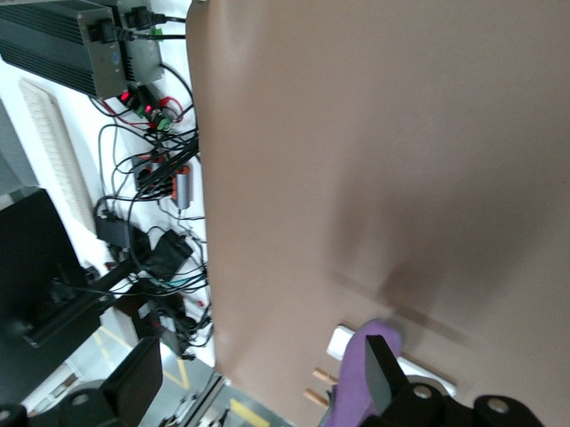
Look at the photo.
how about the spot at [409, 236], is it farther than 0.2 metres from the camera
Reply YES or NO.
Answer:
YES
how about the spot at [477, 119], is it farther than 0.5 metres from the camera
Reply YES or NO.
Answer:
NO
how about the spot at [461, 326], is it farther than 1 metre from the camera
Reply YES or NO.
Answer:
NO
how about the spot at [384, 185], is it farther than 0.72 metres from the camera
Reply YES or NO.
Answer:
NO
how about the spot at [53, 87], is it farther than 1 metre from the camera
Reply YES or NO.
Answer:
NO
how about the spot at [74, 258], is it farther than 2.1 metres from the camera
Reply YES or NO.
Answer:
NO
